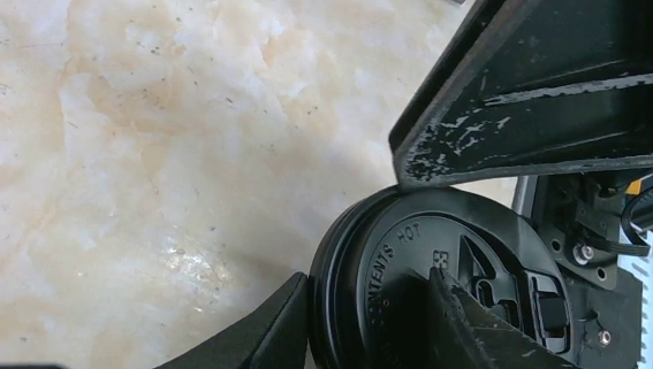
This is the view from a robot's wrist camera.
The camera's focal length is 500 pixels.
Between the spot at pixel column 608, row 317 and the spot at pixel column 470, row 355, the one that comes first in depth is the spot at pixel column 470, row 355.
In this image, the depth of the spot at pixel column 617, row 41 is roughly 0.129 m.
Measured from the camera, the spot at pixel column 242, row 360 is 0.081 m away.
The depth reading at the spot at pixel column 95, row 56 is 0.240 m.
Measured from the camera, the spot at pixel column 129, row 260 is 0.211 m away.
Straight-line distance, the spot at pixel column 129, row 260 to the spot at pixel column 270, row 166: 0.080 m.
